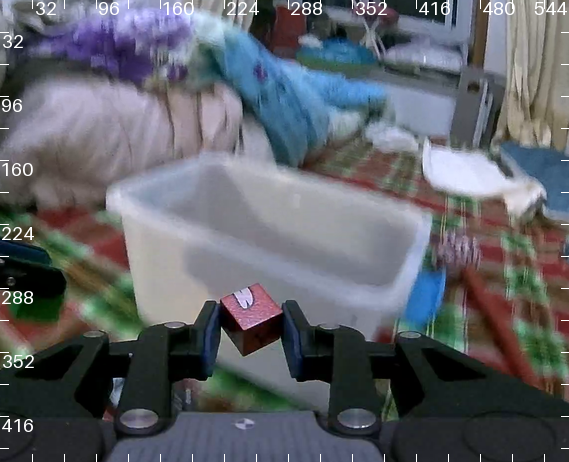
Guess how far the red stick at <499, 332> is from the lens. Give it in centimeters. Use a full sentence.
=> From the lens, the red stick at <499, 332> is about 39.2 cm away.
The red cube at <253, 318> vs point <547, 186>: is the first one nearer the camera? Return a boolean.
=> True
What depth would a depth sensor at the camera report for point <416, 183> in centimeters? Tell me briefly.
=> Point <416, 183> lies at roughly 90.0 cm from the camera.
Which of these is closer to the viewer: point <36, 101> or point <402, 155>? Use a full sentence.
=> Between point <36, 101> and point <402, 155>, the one closer to the camera is point <36, 101>.
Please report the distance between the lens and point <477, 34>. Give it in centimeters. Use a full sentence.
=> Seen from the camera, point <477, 34> lies at a depth of 174.5 cm.
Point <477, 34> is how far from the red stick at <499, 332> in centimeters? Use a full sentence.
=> The vector from the red stick at <499, 332> to point <477, 34> has a length of 205.6 cm.
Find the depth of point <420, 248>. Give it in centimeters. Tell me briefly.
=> Measured from the camera, point <420, 248> is 29.0 cm away.
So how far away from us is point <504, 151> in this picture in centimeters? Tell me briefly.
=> Point <504, 151> has a depth from the camera of 119.6 cm.
